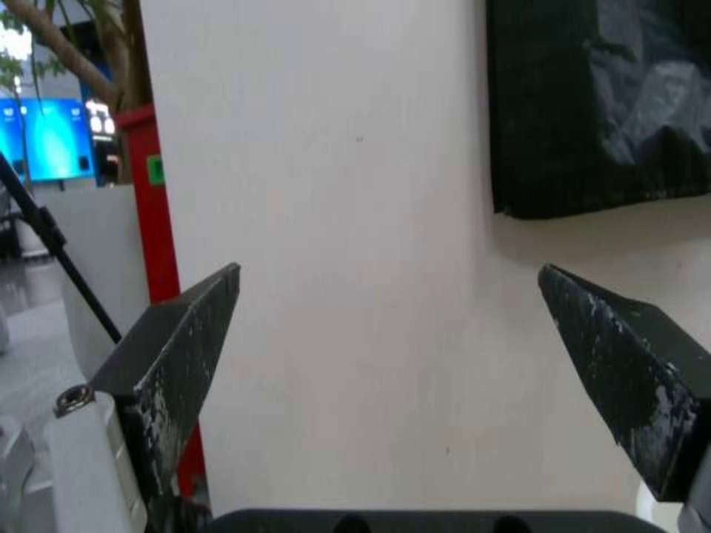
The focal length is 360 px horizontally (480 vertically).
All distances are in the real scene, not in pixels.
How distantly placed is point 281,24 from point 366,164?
0.167 meters

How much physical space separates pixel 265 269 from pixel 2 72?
400.4cm

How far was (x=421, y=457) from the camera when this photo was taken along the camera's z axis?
19.78 inches

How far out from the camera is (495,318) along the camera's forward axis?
45.6 centimetres

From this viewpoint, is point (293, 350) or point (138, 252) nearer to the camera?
point (293, 350)

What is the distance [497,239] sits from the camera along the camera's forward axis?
439 millimetres

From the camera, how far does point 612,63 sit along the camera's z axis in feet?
1.118

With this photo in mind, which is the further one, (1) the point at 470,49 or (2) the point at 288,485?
(2) the point at 288,485

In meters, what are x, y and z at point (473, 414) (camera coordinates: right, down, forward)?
(0.157, 0.148, 0.481)

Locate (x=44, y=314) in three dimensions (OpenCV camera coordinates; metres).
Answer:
(-1.712, 0.192, 1.952)

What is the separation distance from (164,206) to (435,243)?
491 millimetres

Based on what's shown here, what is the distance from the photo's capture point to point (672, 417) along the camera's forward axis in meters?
0.070

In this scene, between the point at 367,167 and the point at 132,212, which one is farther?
the point at 132,212

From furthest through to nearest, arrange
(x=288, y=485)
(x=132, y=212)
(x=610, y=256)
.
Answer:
1. (x=132, y=212)
2. (x=288, y=485)
3. (x=610, y=256)

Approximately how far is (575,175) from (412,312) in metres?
0.217

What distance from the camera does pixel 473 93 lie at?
0.416 metres

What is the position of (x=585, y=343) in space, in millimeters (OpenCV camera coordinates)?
(62, 15, 97)

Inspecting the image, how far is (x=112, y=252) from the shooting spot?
0.754m

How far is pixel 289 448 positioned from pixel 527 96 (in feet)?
1.526

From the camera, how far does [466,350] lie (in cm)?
46.8

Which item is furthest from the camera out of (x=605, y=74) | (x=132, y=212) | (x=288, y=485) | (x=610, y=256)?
(x=132, y=212)

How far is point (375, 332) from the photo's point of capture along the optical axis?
484 millimetres

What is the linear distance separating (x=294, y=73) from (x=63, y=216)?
0.629 metres
